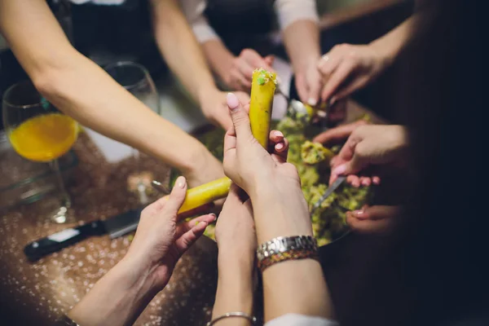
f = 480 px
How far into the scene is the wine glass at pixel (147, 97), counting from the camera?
70.5 cm.
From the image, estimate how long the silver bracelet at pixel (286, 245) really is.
5.8 cm.
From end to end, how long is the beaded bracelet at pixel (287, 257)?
5.8 cm.
